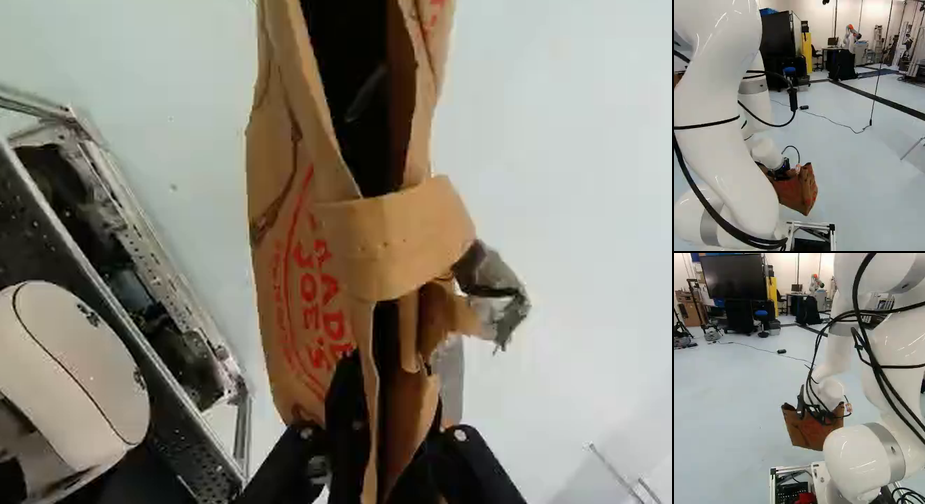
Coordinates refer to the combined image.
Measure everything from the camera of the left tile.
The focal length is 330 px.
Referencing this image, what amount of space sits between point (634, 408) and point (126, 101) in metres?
1.748

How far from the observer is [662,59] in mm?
786

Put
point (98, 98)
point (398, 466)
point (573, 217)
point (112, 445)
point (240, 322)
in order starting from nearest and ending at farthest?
point (398, 466) < point (112, 445) < point (98, 98) < point (240, 322) < point (573, 217)

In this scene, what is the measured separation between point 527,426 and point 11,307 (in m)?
1.233

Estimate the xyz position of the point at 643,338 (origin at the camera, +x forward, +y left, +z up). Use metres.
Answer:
(0.988, -1.059, -0.289)

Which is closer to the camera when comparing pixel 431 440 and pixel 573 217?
pixel 431 440

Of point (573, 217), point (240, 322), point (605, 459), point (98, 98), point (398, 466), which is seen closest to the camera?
point (398, 466)

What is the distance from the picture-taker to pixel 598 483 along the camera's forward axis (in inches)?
43.86

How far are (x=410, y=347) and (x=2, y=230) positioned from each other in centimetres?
40.8

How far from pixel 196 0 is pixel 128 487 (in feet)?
2.257

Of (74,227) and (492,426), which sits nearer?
(74,227)

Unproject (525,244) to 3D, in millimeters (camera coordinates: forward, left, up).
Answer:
(827, -494, 22)

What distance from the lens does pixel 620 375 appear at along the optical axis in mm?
1006

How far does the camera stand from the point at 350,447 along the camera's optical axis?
0.367 feet

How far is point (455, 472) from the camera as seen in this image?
0.105m

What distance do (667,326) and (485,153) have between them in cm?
98.8

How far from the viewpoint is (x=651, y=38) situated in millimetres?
768

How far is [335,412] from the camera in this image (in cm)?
12.1

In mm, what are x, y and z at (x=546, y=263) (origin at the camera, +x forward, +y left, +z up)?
(851, -575, -30)

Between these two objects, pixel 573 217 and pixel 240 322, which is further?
pixel 573 217

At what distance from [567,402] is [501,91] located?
983 mm

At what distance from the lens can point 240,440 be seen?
1.728 feet

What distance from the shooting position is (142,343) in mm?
396
